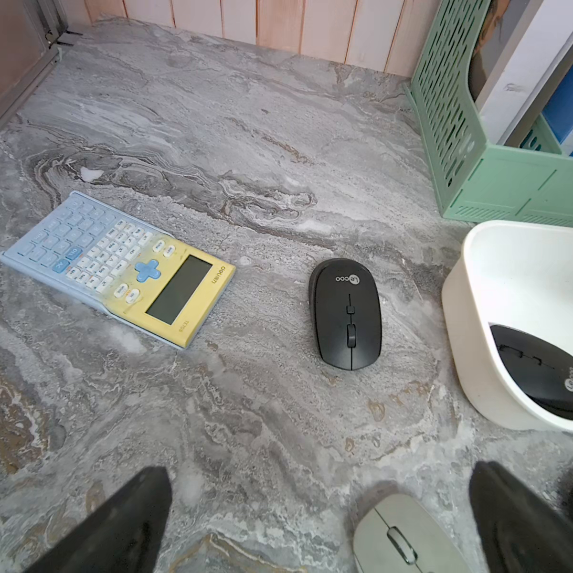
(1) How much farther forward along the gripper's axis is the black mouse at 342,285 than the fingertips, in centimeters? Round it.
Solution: 18
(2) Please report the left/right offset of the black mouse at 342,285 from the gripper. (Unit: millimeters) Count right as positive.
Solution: 18
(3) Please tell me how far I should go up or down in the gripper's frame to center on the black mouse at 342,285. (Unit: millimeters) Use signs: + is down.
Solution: 27
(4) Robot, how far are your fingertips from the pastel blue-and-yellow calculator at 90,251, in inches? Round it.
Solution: 10
